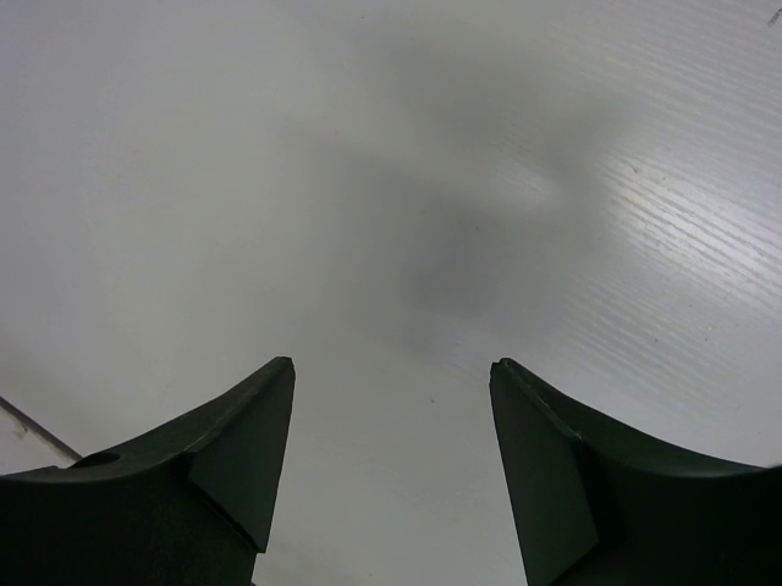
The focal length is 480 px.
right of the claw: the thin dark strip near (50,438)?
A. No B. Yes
A
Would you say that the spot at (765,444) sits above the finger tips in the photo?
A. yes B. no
B
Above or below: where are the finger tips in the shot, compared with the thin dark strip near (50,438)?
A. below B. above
B
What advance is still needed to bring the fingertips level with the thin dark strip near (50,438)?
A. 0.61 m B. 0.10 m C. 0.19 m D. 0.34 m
B
